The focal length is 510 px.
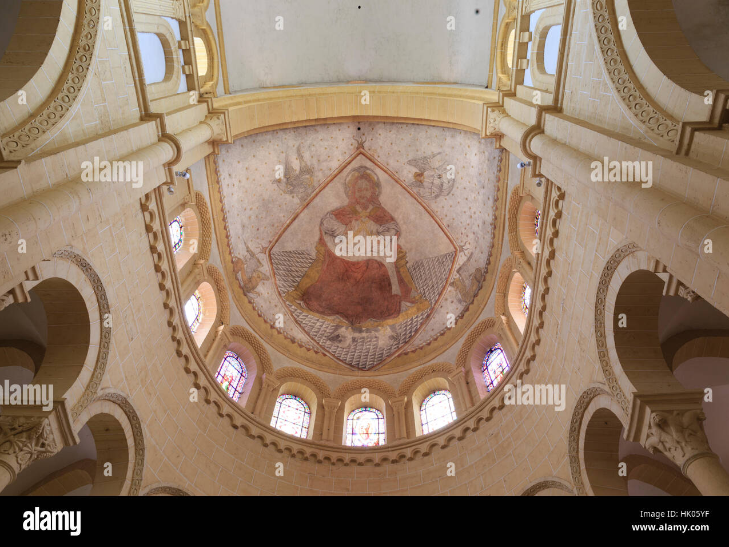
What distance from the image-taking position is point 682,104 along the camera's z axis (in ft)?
20.2

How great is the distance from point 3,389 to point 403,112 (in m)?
11.4

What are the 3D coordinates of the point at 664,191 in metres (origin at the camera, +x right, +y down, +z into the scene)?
(3.38, -0.92, 5.69)

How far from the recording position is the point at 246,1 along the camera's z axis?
43.7ft

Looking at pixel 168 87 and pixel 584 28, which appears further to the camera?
pixel 168 87

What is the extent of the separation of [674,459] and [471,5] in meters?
11.9

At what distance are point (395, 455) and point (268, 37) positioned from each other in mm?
11831

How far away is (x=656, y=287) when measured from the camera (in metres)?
7.45

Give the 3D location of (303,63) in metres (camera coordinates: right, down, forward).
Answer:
(-1.80, -6.18, 14.90)

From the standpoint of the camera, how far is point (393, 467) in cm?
1279

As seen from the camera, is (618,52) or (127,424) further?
(127,424)

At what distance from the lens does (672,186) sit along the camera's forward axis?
18.4ft

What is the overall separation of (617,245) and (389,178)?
978 cm

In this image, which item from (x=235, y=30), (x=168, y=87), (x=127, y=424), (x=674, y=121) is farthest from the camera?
(x=235, y=30)

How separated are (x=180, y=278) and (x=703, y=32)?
38.0 feet

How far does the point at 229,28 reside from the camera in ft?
44.1

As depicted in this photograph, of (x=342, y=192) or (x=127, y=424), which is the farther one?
(x=342, y=192)

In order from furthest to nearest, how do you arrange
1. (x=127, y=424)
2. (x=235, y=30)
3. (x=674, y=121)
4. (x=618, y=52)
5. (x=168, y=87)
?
(x=235, y=30), (x=168, y=87), (x=127, y=424), (x=618, y=52), (x=674, y=121)

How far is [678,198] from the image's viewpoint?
5.46m

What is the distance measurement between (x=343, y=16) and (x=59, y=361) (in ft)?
38.1

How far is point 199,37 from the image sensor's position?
12770 millimetres

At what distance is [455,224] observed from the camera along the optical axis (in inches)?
631

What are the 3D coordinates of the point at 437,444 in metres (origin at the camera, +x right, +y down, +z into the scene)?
(1.82, 4.28, 12.66)
